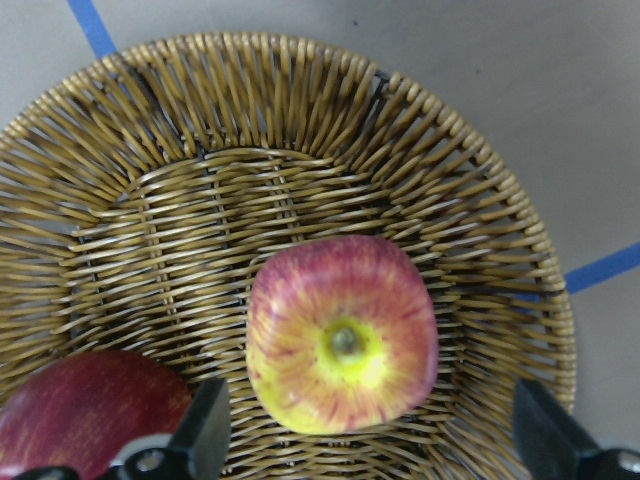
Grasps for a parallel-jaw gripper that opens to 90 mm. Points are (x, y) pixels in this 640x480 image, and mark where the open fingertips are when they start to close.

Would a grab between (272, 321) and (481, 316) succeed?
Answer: No

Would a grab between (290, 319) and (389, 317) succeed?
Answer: No

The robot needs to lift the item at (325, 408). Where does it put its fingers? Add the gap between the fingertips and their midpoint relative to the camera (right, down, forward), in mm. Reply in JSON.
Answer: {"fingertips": [[227, 333], [451, 306]], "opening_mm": 90, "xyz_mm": [6, 32, 185]}

